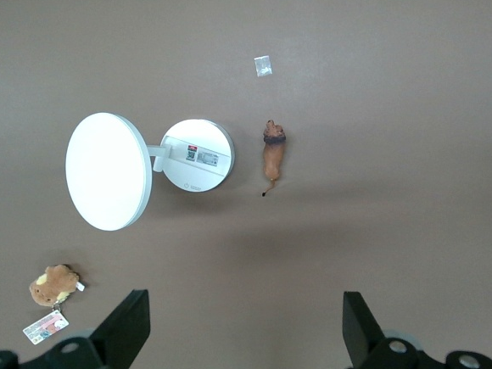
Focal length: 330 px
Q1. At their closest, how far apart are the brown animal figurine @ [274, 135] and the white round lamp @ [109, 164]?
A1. 5.0 centimetres

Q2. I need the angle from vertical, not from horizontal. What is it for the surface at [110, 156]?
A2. 69 degrees

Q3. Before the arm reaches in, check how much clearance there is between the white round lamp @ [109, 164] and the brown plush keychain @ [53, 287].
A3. 25.6 centimetres

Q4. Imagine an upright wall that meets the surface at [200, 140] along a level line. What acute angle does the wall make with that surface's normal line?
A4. 4 degrees

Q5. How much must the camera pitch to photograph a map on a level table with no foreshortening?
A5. 13 degrees

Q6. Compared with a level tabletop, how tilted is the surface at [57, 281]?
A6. 25 degrees

